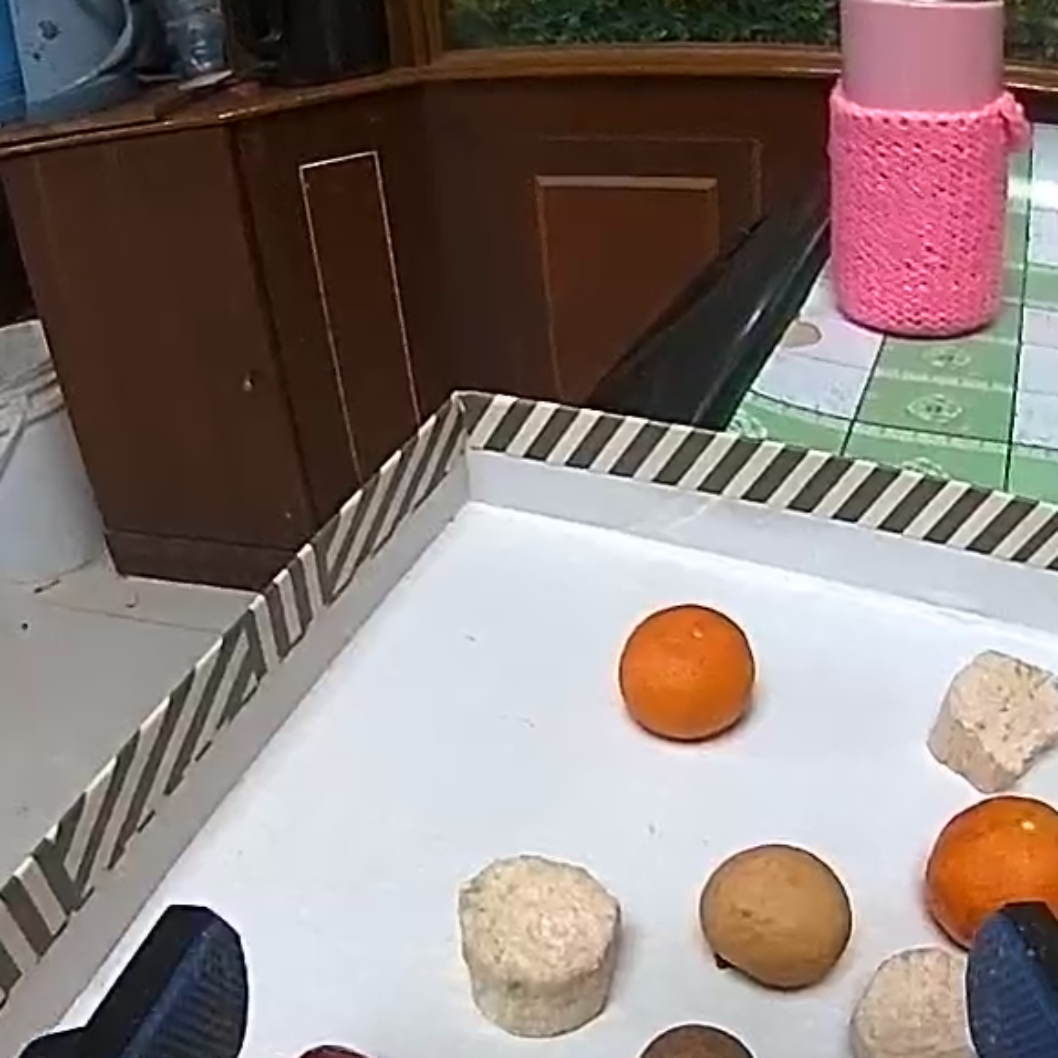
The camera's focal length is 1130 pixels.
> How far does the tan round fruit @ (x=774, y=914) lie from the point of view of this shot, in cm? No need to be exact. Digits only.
19
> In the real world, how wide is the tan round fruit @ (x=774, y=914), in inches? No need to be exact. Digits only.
1
